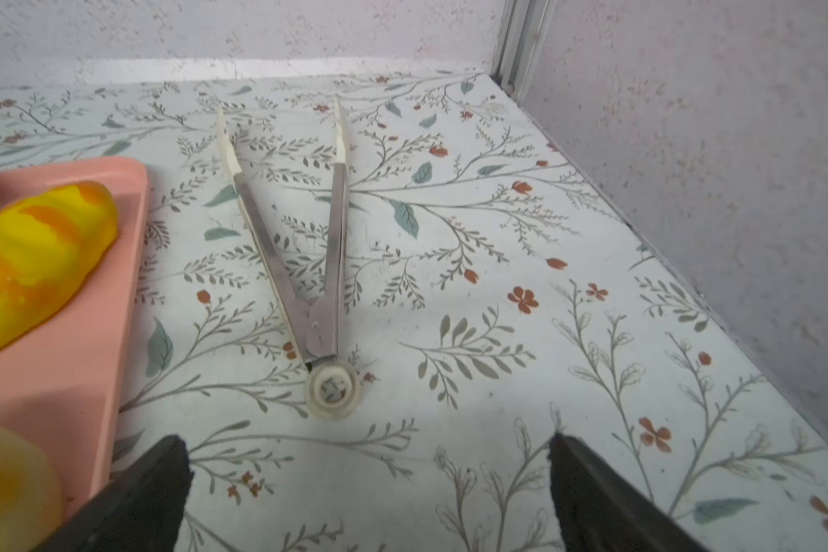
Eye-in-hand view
How far does the pink tray near <42, 387> sit to either side of the jaws, in centimeters?
Left 14.6 centimetres.
In the approach direction, what's the distance between the fingertips and the pink tray near <42, 387>, in centimeters?
6.2 centimetres.
